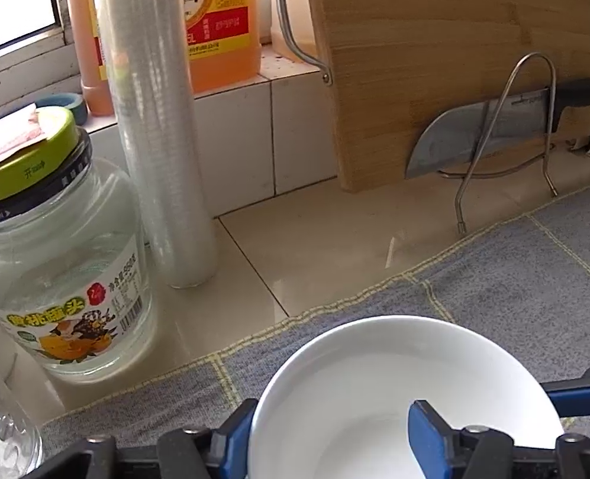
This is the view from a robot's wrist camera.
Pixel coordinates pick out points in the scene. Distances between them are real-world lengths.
Prompt: distance point (34, 321) and point (544, 73)
Response: About 0.426 m apart.

Prompt: distance camera point (174, 367)
Response: It's 0.255 m away.

Prompt: Estimate the extra distance from the camera to point (422, 53) compared with the white bowl @ (390, 398). If it isn't there, say 'n/a'.
Response: About 0.132 m further away.

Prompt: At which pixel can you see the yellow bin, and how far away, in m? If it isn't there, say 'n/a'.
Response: n/a

Prompt: How far does the camera sit from the wooden cutting board @ (461, 26)? If it isn't there, say 'n/a'.
Response: Its depth is about 0.294 m.

Prompt: Is there a green lid in this image? Reply YES or NO.
Response: YES

Prompt: How far does the camera sit from the grey mat @ (580, 286)? If it isn't there, say 'n/a'.
Response: About 0.297 m from the camera.

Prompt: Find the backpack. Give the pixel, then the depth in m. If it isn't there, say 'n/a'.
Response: n/a

